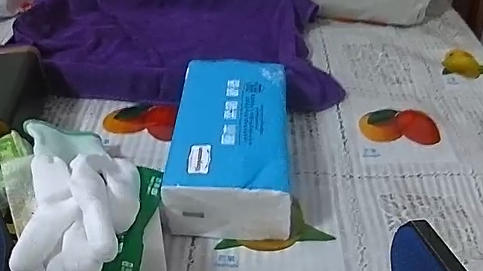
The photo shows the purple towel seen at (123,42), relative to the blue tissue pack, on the left.
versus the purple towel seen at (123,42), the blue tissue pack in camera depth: closer
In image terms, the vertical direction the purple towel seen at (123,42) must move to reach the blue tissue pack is down.
